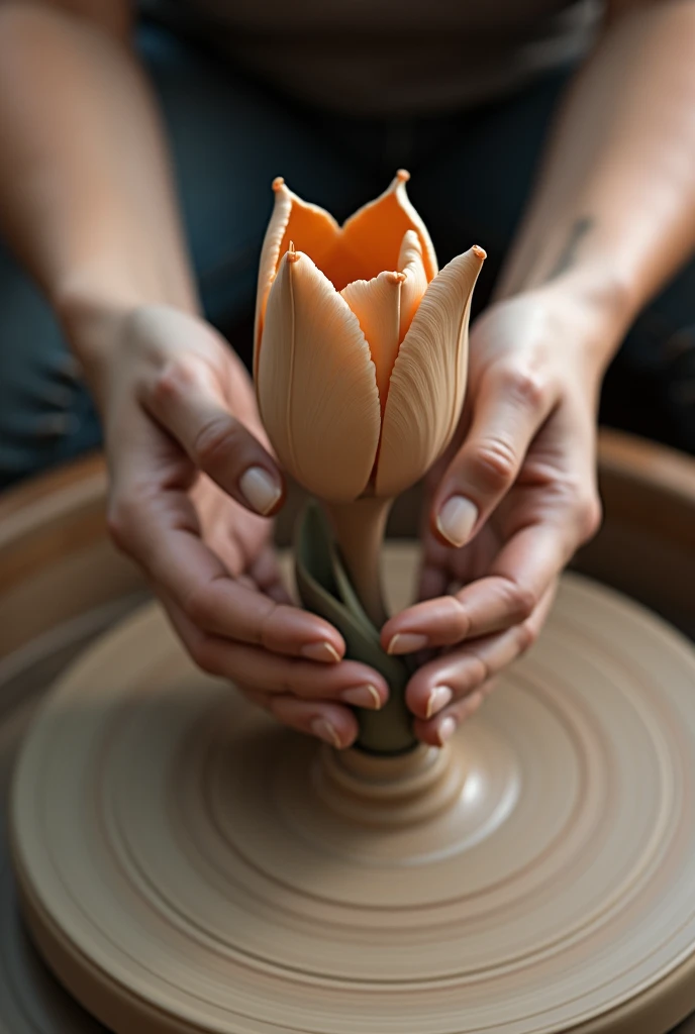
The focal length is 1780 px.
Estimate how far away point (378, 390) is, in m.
0.540
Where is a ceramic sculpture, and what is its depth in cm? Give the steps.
Location: (357, 397)
Endpoints: (361, 211), (361, 744)
Span in the image = 744 − 211 = 533 px
Physical span ≈ 16.5 cm
Depth = focal length × physical span / span in the image = 1780 × 16.5 / 533 = 55.1 cm
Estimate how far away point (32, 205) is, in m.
0.806
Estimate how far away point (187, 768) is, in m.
0.671
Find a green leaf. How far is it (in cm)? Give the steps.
Location: (355, 631)
Endpoints: (301, 515), (404, 750)
Span in the image = √((404 − 301)² + (750 − 515)²) = 257 px
Physical span ≈ 9.0 cm
Depth = focal length × physical span / span in the image = 1780 × 9.0 / 257 = 62.3 cm
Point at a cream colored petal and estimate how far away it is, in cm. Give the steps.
Location: (316, 385)
Endpoints: (294, 254), (339, 501)
Span in the image = √((339 − 294)² + (501 − 254)²) = 251 px
Physical span ≈ 7.6 cm
Depth = focal length × physical span / span in the image = 1780 × 7.6 / 251 = 53.9 cm
